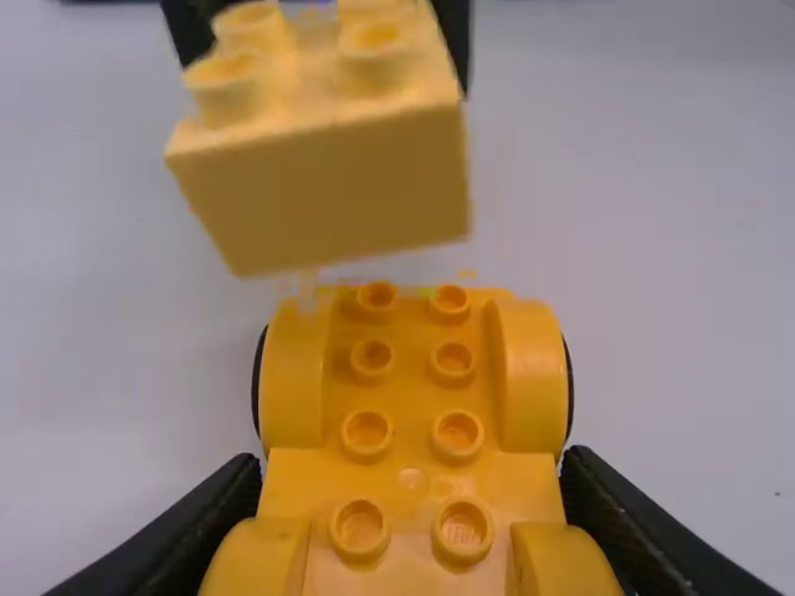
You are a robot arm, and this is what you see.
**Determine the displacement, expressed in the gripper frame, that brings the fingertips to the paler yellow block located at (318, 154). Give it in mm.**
left 10 millimetres / up 64 millimetres / back 16 millimetres

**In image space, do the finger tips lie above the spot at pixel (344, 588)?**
yes

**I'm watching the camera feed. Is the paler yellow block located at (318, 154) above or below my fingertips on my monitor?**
above

